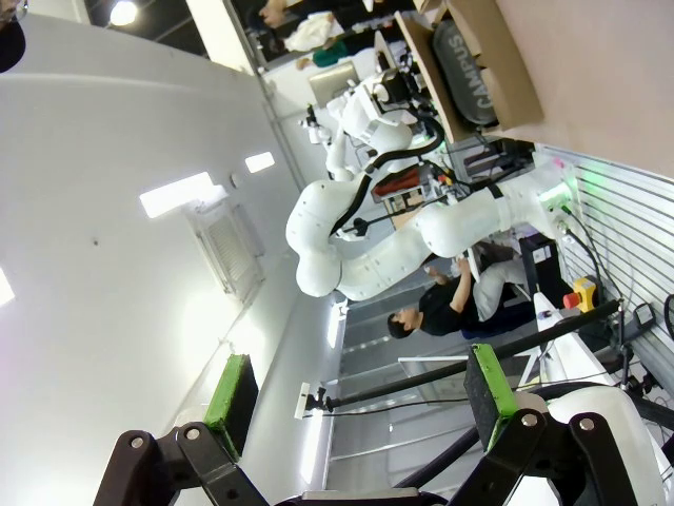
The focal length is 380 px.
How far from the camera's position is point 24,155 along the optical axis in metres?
1.371

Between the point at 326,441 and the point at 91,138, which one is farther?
the point at 326,441

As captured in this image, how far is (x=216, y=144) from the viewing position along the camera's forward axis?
340.3 cm

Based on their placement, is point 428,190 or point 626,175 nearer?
point 626,175

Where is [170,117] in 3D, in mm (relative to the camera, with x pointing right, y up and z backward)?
(-1351, 1168, -2774)

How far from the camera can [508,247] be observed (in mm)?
2707

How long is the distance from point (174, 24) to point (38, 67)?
3.485 m

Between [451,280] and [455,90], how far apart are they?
2.545 metres

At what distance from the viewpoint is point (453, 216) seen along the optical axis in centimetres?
85.9

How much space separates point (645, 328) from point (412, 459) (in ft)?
10.814

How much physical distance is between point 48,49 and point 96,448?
2216 millimetres

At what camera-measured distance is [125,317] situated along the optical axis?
1.796 m

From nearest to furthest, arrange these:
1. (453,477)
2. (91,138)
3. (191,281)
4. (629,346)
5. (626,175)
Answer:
(626,175) < (629,346) < (91,138) < (191,281) < (453,477)

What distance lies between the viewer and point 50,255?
142.8cm

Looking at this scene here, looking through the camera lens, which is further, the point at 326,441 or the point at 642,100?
the point at 326,441

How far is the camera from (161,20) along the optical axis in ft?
13.207

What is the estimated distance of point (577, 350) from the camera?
84.2cm

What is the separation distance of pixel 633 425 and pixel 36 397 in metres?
1.752

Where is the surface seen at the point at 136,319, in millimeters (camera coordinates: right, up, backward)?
(-1079, -314, -1868)

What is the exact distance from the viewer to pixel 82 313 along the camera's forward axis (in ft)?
5.006

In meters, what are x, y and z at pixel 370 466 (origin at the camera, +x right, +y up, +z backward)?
(0.331, -2.017, -3.417)

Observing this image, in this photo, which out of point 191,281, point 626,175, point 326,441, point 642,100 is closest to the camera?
point 642,100

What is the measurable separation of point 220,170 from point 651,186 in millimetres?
3346
